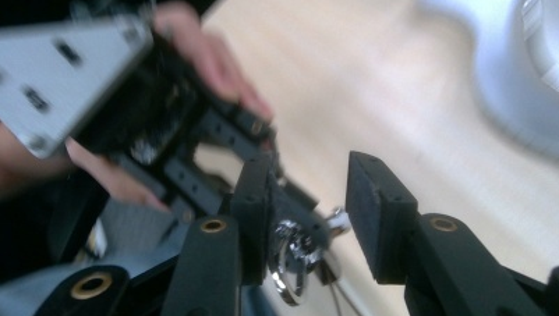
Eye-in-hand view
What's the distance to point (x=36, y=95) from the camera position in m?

0.120

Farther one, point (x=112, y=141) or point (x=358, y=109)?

point (x=358, y=109)

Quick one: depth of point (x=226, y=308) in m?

0.048

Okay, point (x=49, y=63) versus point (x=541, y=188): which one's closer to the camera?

point (x=49, y=63)

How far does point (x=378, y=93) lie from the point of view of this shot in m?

0.303

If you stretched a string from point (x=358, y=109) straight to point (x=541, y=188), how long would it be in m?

0.161

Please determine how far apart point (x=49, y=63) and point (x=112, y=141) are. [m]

0.041

